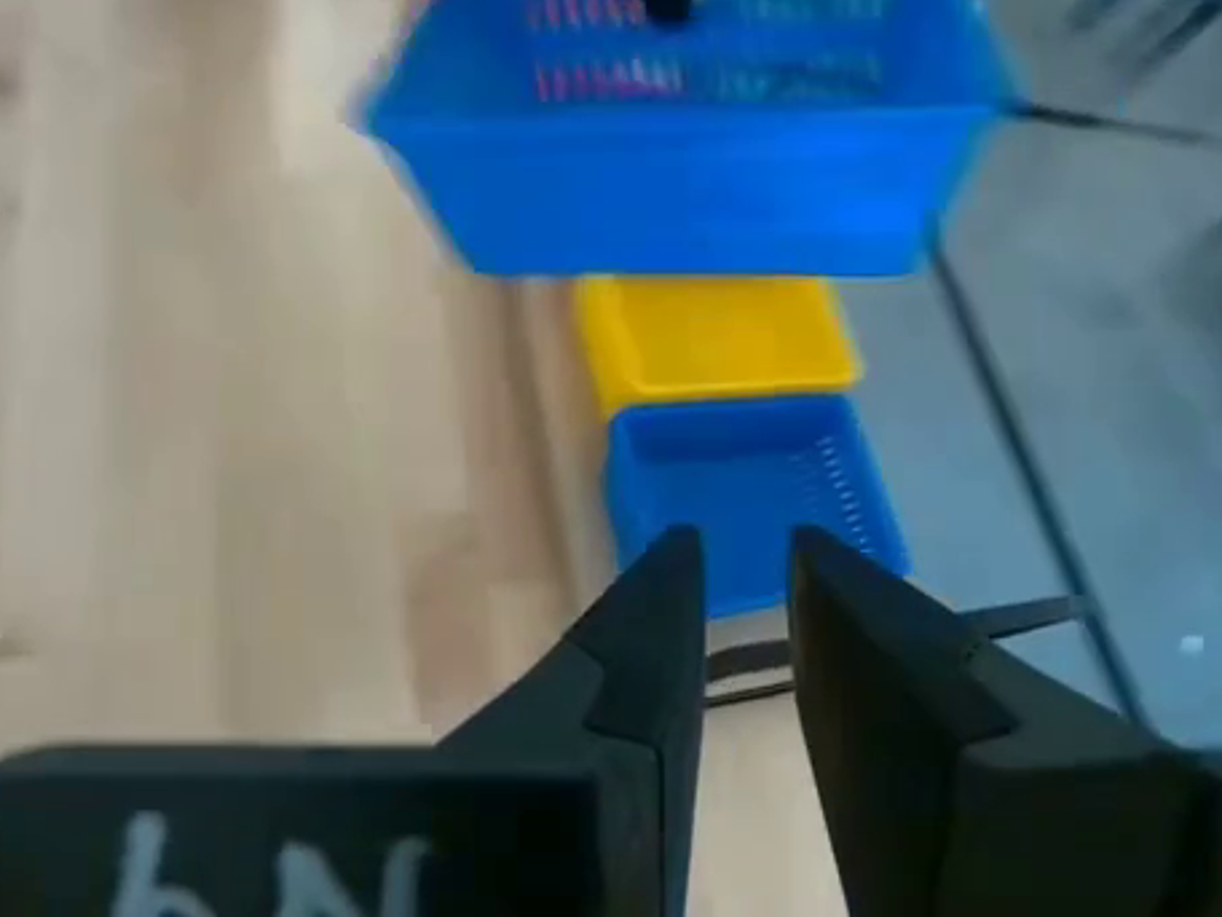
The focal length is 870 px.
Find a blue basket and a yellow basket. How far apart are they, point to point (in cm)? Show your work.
Blue basket: pixel (743, 470), depth ≈ 53.1 cm
Yellow basket: pixel (695, 339), depth ≈ 56.5 cm
Difference in the image plane ≈ 8.8 cm
Depth difference = 56.5 - 53.1 = 3.4 cm
Distance = sqrt(difference in the image plane^2 + depth difference^2) = sqrt(8.8^2 + 3.4^2) = 9.4 cm
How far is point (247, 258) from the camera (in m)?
0.530
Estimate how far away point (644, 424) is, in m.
0.468
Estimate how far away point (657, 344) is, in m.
0.553
